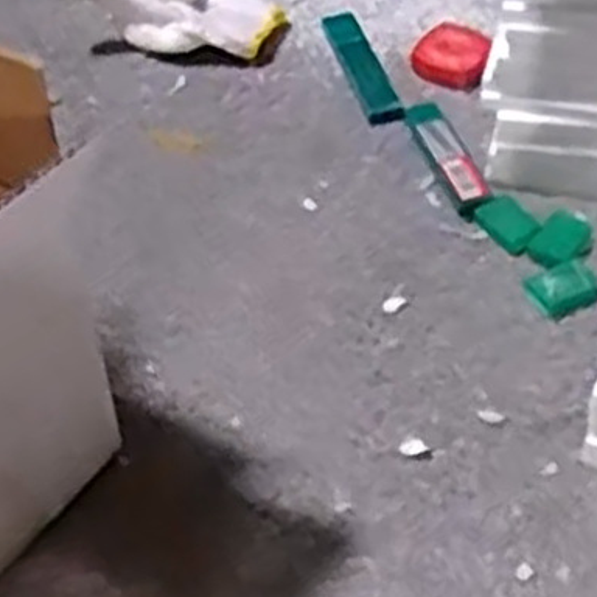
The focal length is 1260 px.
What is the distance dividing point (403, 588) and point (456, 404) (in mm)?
112

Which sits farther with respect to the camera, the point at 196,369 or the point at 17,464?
the point at 196,369

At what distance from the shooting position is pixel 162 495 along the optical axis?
0.627 meters

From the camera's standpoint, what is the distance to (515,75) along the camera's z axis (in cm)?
71.7

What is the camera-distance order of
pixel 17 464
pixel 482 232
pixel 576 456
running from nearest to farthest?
1. pixel 17 464
2. pixel 576 456
3. pixel 482 232

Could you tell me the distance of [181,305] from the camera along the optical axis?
713mm

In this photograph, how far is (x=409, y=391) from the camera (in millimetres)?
665

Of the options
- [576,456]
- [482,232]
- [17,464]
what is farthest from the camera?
[482,232]

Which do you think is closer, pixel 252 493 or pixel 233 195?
pixel 252 493

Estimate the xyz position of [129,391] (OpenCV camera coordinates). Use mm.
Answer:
(-90, 49, 677)

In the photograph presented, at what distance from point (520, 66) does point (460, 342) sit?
162 millimetres

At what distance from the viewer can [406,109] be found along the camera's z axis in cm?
81.7

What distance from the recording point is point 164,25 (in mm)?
874

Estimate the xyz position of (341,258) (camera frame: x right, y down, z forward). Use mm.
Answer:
(25, -23, 725)

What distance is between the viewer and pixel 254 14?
906 mm

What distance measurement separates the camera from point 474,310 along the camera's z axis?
0.705m

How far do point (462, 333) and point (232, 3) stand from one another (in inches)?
13.73

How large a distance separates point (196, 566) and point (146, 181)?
10.90 inches

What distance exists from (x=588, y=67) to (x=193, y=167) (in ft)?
0.833

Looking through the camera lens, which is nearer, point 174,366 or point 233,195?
point 174,366

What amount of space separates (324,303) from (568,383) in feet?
0.456

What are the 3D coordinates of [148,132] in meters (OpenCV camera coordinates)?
(-0.099, -0.109, 0.822)

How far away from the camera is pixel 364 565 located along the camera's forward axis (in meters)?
0.595
